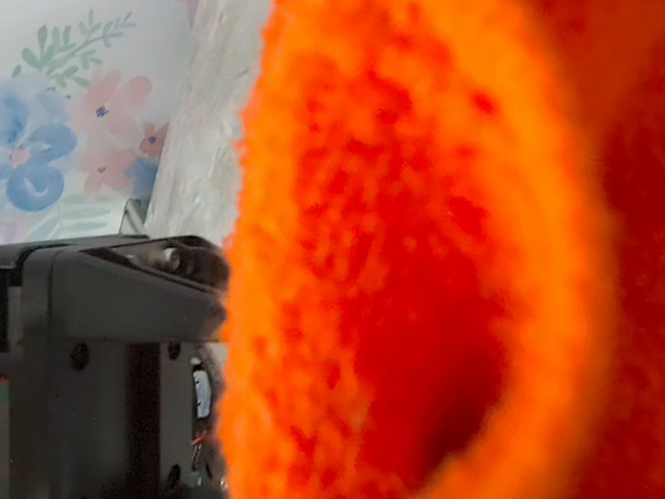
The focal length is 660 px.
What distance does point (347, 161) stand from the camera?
60 mm

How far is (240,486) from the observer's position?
0.219 feet

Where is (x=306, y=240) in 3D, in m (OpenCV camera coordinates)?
(-0.003, -0.001, 0.061)

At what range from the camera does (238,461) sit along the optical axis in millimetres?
66

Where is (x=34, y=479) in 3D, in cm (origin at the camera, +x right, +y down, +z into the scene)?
(-7.9, 5.5, 18.0)

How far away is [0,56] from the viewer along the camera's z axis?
0.663 metres

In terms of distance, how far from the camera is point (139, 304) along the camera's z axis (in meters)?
0.180

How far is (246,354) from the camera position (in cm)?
6.4

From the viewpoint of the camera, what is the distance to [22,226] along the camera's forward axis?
2.479 feet

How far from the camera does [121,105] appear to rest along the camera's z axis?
75.0cm

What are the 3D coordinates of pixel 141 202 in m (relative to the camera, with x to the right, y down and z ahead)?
(-0.236, -0.057, 0.802)

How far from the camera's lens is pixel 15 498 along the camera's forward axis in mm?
181
